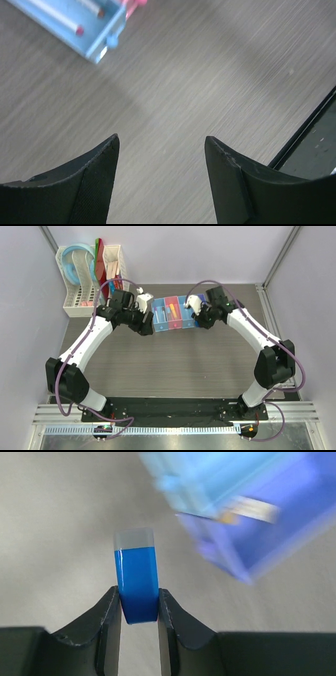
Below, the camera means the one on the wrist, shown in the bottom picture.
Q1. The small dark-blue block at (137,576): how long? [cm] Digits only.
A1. 4.9

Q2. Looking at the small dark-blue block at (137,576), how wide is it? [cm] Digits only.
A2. 2.1

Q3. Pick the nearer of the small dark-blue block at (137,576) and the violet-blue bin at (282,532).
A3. small dark-blue block

